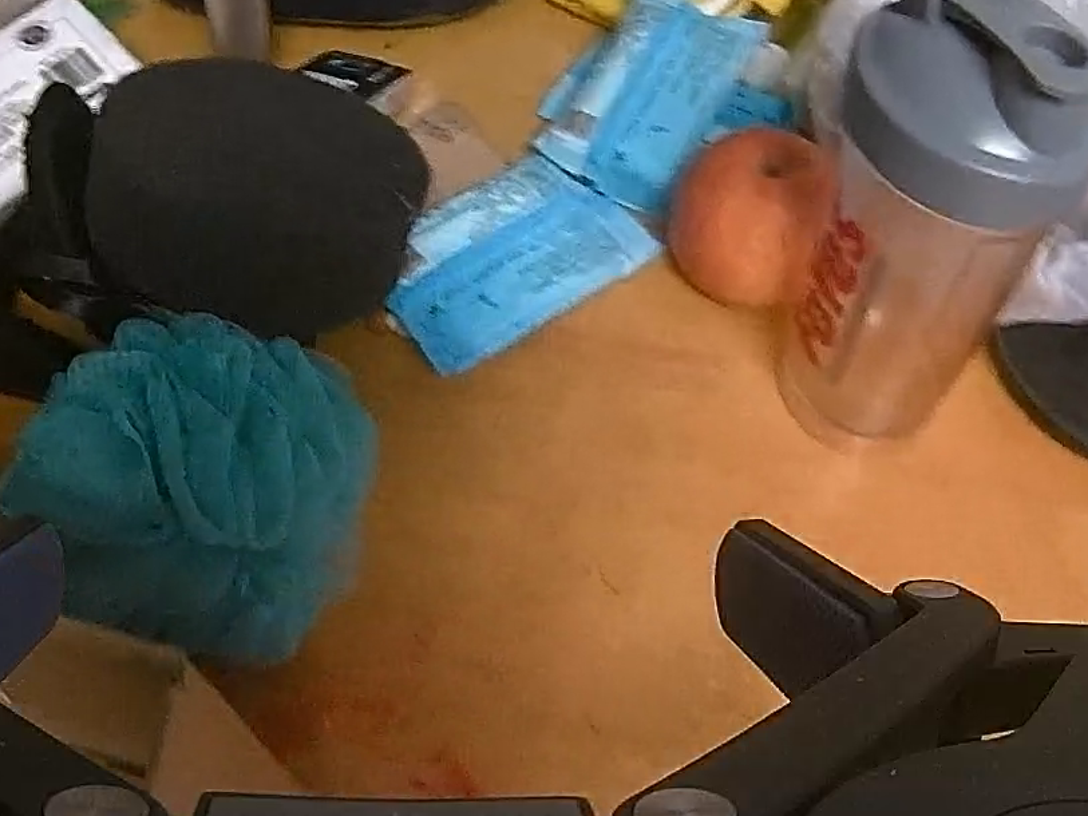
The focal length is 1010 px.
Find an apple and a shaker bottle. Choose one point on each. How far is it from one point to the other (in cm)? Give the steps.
Apple: pixel (752, 197), depth ~ 38.2 cm
Shaker bottle: pixel (976, 94), depth ~ 24.1 cm
Difference across the image ~ 2.5 cm
Depth difference = 38.2 - 24.1 = 14.1 cm
Total distance = sqrt(difference across the image**2 + depth difference**2) = sqrt(2.5**2 + 14.1**2) = 14.3 cm
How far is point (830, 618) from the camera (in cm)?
10.6
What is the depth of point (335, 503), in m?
0.31
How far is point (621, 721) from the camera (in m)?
0.31
